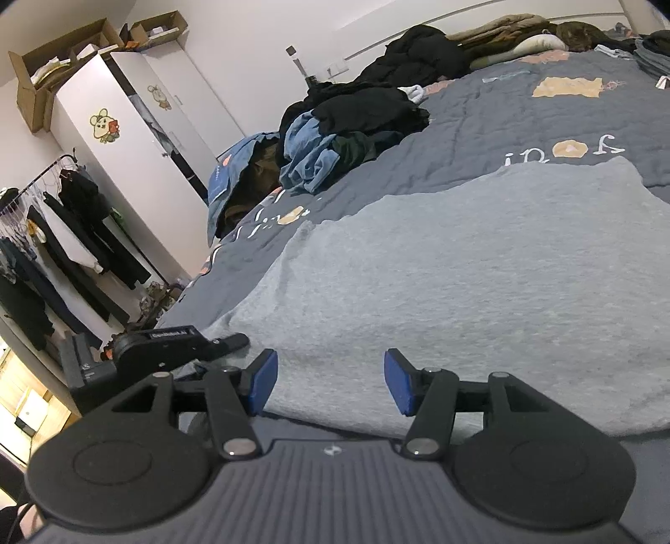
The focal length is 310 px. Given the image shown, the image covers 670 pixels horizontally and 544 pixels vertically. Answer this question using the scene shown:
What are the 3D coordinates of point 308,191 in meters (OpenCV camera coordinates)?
(-0.054, -0.211, 0.706)

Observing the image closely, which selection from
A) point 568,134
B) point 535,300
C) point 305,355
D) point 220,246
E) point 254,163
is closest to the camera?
point 535,300

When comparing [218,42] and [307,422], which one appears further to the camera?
[218,42]

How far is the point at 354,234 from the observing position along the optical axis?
14.95 inches

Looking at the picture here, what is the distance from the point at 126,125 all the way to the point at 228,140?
2.779 ft

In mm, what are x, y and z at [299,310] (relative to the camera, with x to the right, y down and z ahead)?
(-34, 29, 326)

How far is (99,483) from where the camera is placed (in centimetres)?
3.5

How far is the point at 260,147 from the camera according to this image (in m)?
1.118

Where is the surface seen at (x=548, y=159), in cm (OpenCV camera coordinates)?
(28.3, -16.2, 31.4)

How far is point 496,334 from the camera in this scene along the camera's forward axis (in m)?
0.180

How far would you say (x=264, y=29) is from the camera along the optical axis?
5.010 ft

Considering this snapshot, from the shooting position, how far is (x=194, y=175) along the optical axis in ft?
5.769

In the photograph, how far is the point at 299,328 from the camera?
0.300 metres

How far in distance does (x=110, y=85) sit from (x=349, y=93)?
1663 millimetres

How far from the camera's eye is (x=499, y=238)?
0.810 feet

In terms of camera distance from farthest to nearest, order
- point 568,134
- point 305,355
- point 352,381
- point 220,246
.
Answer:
1. point 220,246
2. point 568,134
3. point 305,355
4. point 352,381

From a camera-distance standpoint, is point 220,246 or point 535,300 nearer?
point 535,300

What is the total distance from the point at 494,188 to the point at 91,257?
1.813 m

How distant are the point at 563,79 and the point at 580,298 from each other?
30.12 inches

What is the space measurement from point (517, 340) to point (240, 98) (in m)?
2.435

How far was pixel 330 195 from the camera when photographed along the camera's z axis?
59.2 centimetres

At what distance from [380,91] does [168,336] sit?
0.761 meters
